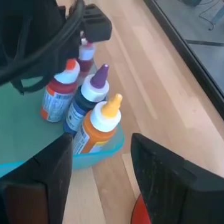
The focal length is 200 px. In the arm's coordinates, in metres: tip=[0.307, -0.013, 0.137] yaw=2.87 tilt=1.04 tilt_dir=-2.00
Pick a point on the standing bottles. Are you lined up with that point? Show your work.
Standing bottles: at (82, 99)
Spot straight below the gripper: (57, 209)
Error right in the image ≈ 0.007 m
Error up in the image ≈ 0.092 m
Image right, in the arm's axes = (cos(yaw), sin(yaw)) = (cos(2.87), sin(2.87)) = (-0.963, 0.268)
Image up, in the arm's axes = (-sin(yaw), cos(yaw)) = (-0.268, -0.963)
Move = error right × image right + error up × image up = 0.007 × (-0.963, 0.268) + 0.092 × (-0.268, -0.963) = (-0.031, -0.087) m
Goal = tip + move = (0.307, -0.013) + (-0.031, -0.087) = (0.276, -0.100) m
Distance to move = √((-0.031)² + (-0.087)²) = 0.092 m
Lined up (within 0.02 m)? 0.092 ≥ 0.02, so no
